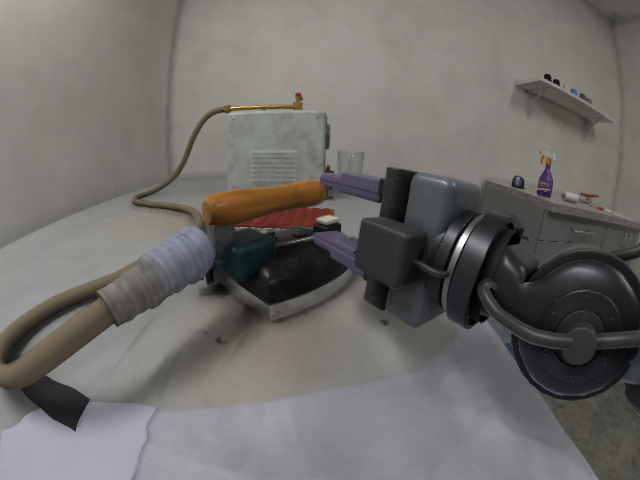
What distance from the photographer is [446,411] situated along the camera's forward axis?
0.149 m

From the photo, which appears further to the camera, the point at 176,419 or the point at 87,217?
the point at 87,217

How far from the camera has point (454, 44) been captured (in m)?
1.068

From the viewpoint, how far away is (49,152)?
0.517m

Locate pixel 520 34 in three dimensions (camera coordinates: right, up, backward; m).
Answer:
(1.286, 1.318, -0.973)

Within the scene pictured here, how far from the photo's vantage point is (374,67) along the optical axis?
1156mm

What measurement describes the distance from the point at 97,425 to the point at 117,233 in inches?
19.25

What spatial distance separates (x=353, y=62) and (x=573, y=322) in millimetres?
1445

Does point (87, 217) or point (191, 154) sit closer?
point (87, 217)

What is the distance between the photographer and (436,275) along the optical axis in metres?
0.123

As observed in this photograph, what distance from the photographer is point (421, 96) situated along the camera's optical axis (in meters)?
1.198

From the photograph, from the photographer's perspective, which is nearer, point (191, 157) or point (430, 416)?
point (430, 416)

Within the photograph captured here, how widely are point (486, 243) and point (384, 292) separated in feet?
0.259

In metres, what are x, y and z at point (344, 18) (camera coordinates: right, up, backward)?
(0.130, 1.176, -1.057)

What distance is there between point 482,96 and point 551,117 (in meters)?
0.615

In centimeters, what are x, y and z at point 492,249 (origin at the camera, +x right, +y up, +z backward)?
(8.5, -0.5, -11.1)

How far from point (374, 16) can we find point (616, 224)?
180.3 cm

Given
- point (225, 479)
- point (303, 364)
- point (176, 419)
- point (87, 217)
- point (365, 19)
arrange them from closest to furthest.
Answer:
point (225, 479) → point (176, 419) → point (303, 364) → point (87, 217) → point (365, 19)

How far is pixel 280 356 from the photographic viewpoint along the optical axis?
0.208 meters

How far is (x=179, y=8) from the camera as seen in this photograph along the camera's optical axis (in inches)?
39.33

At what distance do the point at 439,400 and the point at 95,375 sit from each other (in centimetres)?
28.2

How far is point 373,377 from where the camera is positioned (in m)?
0.188

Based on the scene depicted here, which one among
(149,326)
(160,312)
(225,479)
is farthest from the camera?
(160,312)
